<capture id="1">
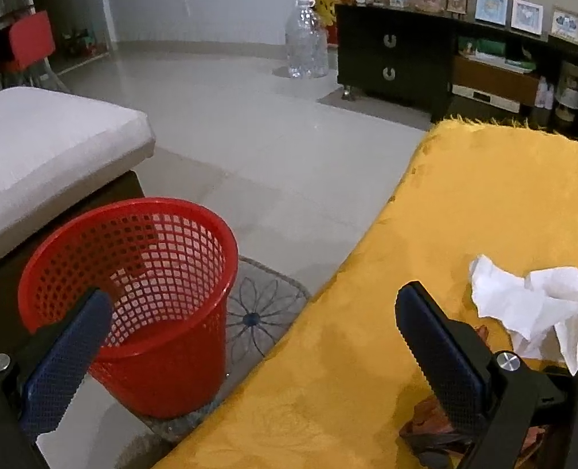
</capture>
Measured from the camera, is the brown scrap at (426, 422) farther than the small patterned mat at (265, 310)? No.
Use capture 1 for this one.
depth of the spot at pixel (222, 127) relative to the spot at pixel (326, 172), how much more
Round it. 28 centimetres.
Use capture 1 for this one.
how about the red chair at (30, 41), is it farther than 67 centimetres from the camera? Yes.
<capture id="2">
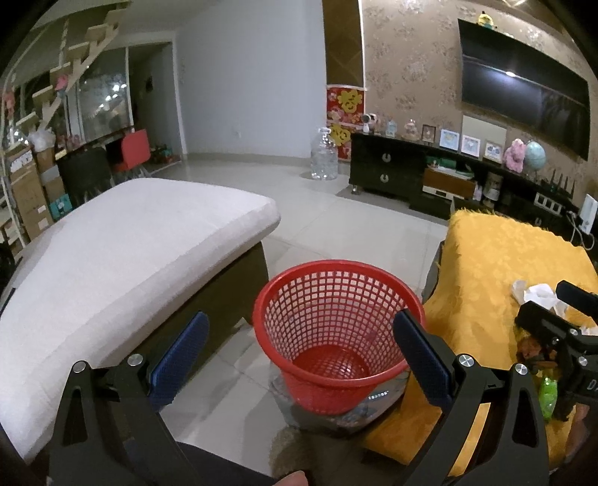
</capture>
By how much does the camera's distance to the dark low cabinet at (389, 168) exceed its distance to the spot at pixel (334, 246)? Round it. 25 centimetres.
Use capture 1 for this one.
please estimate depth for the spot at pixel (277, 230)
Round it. 92 centimetres.
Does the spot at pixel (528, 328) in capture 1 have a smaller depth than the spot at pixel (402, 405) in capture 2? Yes.
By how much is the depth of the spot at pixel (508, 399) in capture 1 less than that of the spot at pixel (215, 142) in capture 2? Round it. 263 centimetres.
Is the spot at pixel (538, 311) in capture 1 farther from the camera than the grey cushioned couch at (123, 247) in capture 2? No.
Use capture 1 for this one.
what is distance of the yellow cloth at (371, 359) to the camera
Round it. 23 centimetres.
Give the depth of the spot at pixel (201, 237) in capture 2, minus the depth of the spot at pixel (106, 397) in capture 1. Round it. -17 centimetres.
